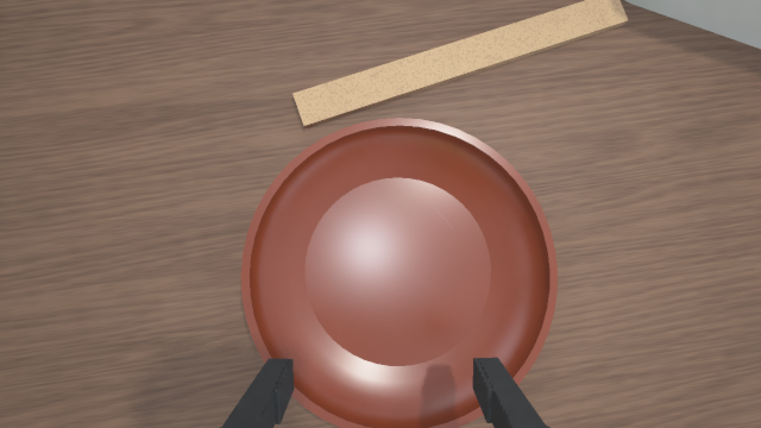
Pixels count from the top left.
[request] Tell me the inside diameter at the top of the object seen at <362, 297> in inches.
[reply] Around 5.4 in
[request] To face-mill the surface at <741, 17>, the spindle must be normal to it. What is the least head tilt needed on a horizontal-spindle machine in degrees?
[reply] Around 0 deg
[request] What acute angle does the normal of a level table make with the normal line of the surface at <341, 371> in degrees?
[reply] Around 24 deg
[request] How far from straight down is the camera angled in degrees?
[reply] Around 6 deg
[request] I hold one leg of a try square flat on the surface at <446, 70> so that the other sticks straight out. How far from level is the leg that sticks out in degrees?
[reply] Around 90 deg
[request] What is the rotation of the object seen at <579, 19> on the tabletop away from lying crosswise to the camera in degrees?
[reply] Around 20 deg
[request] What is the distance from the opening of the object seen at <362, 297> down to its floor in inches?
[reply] Around 0.7 in
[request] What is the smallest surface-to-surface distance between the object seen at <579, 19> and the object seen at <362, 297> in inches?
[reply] Around 0.6 in
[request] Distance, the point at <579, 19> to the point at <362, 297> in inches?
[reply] Around 7.4 in
